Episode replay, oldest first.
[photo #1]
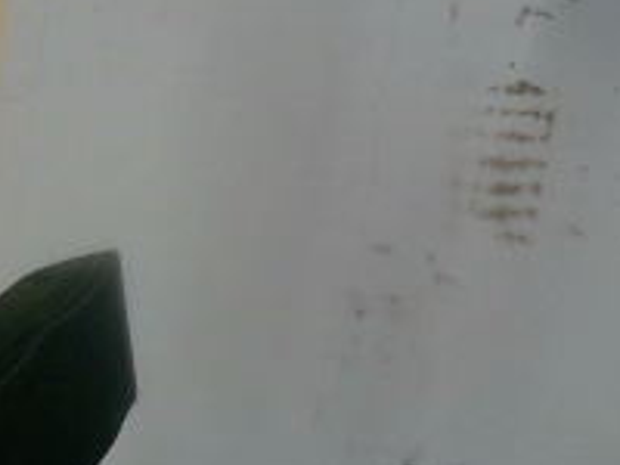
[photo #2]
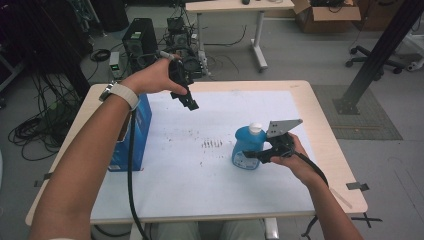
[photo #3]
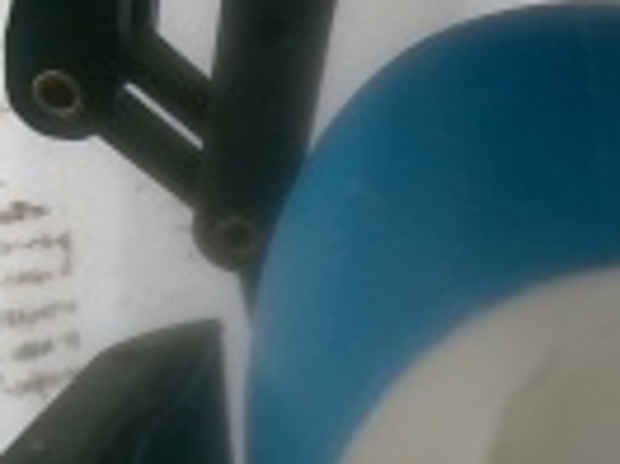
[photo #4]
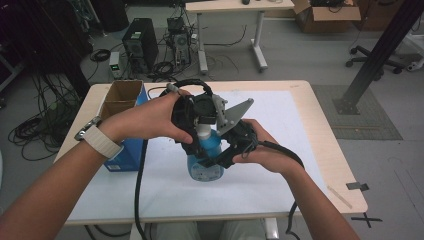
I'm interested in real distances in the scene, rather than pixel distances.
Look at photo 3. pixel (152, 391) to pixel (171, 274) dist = 253 mm.
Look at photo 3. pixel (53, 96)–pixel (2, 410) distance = 269 mm.
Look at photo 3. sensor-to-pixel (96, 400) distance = 91 mm.
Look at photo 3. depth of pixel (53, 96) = 103 mm.
